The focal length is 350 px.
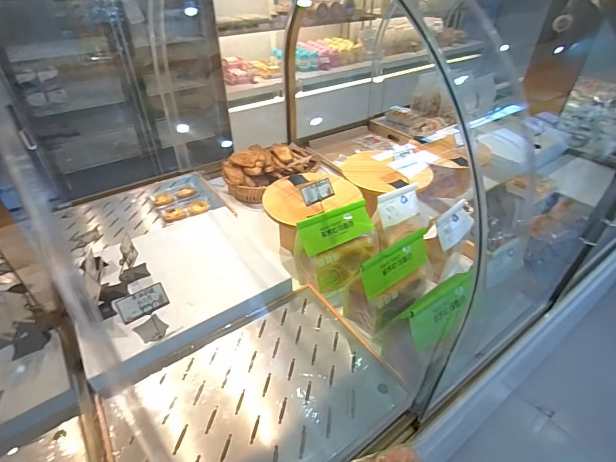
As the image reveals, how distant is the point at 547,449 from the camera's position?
5.973 ft

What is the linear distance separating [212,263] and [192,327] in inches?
7.35

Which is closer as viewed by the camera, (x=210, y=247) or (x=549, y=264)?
(x=210, y=247)

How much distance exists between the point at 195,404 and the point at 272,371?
0.490ft

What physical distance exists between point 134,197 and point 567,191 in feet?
5.202

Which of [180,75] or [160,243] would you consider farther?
[180,75]

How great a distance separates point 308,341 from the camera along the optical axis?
74.0cm

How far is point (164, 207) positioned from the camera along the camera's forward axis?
43.55 inches

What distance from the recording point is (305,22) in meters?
2.510

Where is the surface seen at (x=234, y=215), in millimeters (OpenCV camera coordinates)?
(-228, -48, 1090)

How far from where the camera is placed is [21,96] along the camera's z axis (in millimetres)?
1707

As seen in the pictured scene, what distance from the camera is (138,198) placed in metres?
1.176

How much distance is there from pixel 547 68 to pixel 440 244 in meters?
1.029

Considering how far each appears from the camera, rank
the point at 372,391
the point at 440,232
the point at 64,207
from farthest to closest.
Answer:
1. the point at 64,207
2. the point at 440,232
3. the point at 372,391

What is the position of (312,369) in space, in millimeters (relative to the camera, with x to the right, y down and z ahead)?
(8, 276, 697)

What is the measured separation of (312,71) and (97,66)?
1.376 meters

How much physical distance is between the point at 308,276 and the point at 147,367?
40.3 centimetres

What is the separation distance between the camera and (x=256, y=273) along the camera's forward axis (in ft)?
2.795

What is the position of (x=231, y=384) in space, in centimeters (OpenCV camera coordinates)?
(-14.6, 29.2, 66.6)

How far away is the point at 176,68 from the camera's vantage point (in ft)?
6.882

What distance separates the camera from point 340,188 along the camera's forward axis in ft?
3.439

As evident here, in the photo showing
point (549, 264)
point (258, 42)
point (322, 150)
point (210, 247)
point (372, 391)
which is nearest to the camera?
point (372, 391)

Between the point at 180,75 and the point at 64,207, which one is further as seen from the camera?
the point at 180,75
